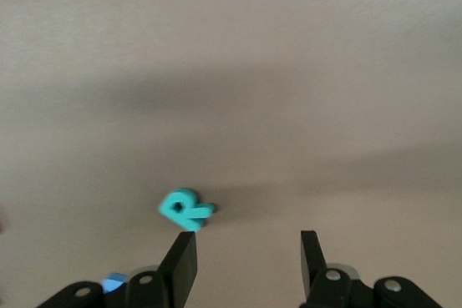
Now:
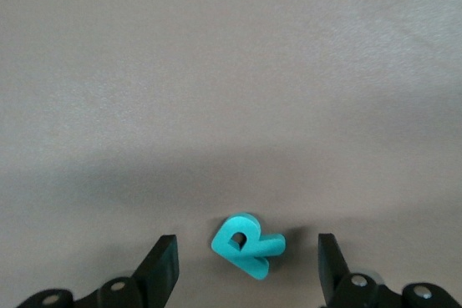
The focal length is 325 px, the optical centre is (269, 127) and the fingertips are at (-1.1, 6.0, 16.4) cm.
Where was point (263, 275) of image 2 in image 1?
[195, 229]
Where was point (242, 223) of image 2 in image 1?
[180, 196]
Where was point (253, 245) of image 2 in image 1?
[188, 211]
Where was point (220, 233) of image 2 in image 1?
[164, 201]
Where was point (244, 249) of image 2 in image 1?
[181, 212]
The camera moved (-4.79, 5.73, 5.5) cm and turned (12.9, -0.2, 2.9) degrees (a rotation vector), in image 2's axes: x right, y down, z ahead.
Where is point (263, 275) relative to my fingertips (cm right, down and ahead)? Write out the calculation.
In image 1: (195, 229)
Lens distortion: small
Without the rotation = (195, 229) rotated by (-12.9, 0.2, -2.9) degrees = (196, 321)
Disparity in x = 196 - 263 = -67 px
Pixels from centre = 196 - 269 = -73 px
Depth = (focal length × move right - pixels from centre × move ahead) / disparity = (325 × (-4.79) - (-73) × 5.5) / (-67) = (-1556.75 - (-401.5)) / (-67) = -1155.25 / (-67) = 17.2 cm
Right of the camera = (x - centre x) × depth / focal length = (263 - 269) × 17.2 / 325 = -0.3 cm
Down from the camera = (y - centre y) × depth / focal length = (275 - 127) × 17.2 / 325 = 7.8 cm
Offset = (right, down, depth) - fingertips = (-0.3, 7.8, 17.2) - (-1.1, 6.0, 16.4) = (0.8, 1.8, 0.8) cm
Between the fingers? no
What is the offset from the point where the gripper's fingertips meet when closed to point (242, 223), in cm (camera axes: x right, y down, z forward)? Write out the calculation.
In image 1: (180, 196)
Lens distortion: small
Without the rotation = (180, 196) rotated by (-12.9, 0.2, -2.9) degrees = (180, 283)
Disparity in x = 180 - 242 = -62 px
Pixels from centre = 180 - 269 = -89 px
Depth = (focal length × move right - pixels from centre × move ahead) / disparity = (325 × (-4.79) - (-89) × 5.5) / (-62) = (-1556.75 - (-489.5)) / (-62) = -1067.25 / (-62) = 17.2 cm
Right of the camera = (x - centre x) × depth / focal length = (242 - 269) × 17.2 / 325 = -1.4 cm
Down from the camera = (y - centre y) × depth / focal length = (223 - 127) × 17.2 / 325 = 5.1 cm
Offset = (right, down, depth) - fingertips = (-1.4, 5.1, 17.2) - (-1.1, 6.0, 16.4) = (-0.3, -0.9, 0.8) cm
Between the fingers? maybe
